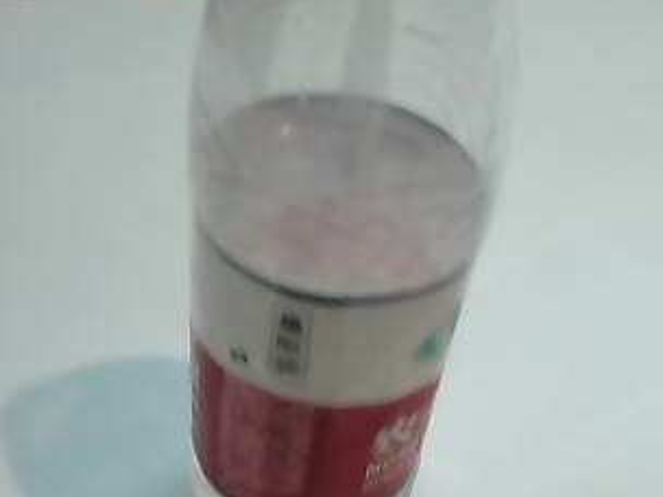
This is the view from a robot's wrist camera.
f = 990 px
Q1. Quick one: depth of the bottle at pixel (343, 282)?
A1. Approximately 18.6 cm.

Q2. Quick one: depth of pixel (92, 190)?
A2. Approximately 38.4 cm.

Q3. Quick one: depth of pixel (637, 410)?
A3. Approximately 33.4 cm.

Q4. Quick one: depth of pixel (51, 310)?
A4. Approximately 34.2 cm.

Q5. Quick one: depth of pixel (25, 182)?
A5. Approximately 38.3 cm.

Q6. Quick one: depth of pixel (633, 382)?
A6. Approximately 34.3 cm.

